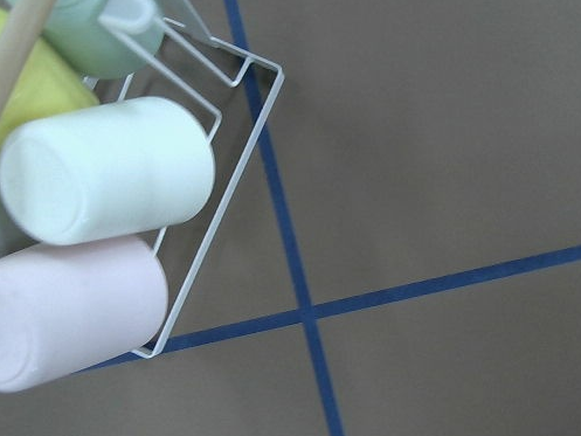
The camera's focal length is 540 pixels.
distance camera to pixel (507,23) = 37.9 centimetres.
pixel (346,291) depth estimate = 38.0 centimetres.
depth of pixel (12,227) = 28.4 centimetres.
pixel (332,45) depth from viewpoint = 39.6 centimetres.
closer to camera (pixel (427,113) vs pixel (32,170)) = Pixel (32,170).
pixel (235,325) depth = 38.9 centimetres.
